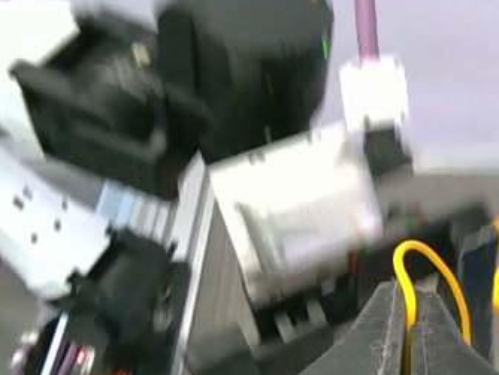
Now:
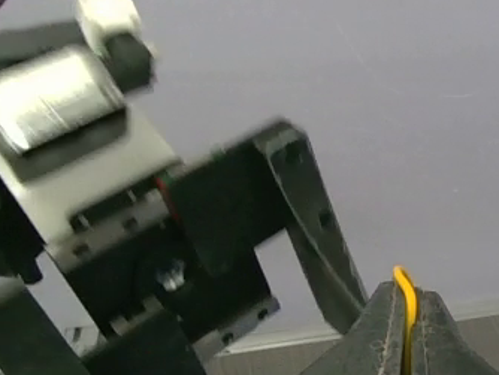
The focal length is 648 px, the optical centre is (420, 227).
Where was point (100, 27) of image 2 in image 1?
moved
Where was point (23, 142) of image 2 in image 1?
moved
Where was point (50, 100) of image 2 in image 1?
moved
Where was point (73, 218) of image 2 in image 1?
moved
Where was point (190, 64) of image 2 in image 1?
out of view
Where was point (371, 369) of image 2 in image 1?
on the gripper
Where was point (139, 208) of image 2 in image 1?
moved
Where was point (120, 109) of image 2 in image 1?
moved
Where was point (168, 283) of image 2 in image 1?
moved
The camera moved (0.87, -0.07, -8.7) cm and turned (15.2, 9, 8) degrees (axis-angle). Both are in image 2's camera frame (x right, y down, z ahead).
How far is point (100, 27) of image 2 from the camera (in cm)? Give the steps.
Match in image 1: it moved, so can't triangulate
Estimated depth ≈ 22.1 cm
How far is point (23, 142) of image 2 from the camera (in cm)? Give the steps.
Match in image 1: it moved, so can't triangulate
Estimated depth ≈ 21.2 cm
